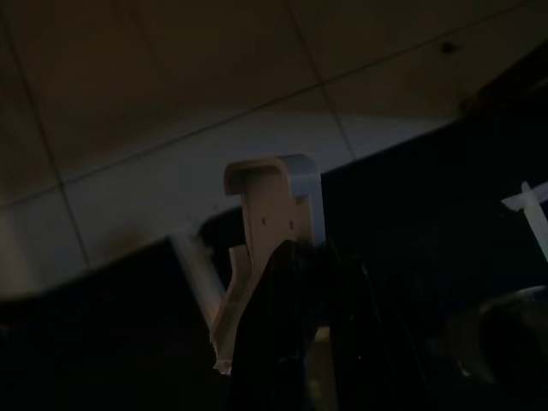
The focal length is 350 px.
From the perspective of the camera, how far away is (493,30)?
0.85 meters

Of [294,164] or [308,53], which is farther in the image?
[308,53]

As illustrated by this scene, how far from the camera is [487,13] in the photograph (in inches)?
33.89

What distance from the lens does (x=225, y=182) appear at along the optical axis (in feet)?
0.50

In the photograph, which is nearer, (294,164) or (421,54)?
(294,164)

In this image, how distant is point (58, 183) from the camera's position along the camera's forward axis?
671mm

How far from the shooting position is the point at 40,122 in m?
0.71

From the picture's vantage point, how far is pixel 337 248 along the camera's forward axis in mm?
92

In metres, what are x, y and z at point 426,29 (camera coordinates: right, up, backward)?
(0.361, 0.423, -0.836)

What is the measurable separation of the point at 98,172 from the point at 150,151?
4.22 inches

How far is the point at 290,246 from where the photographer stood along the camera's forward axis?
0.10 meters

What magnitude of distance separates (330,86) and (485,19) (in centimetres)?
45.9

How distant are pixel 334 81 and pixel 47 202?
63.1 centimetres

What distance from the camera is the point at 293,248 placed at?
94 mm

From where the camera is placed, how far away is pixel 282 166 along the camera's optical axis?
0.10 m

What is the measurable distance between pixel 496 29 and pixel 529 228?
50.9 cm

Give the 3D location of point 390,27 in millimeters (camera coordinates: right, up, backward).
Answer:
(269, 417, -818)

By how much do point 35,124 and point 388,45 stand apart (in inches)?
30.88

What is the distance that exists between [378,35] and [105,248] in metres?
0.75

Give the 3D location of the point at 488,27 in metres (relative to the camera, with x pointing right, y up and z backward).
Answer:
(0.521, 0.436, -0.855)
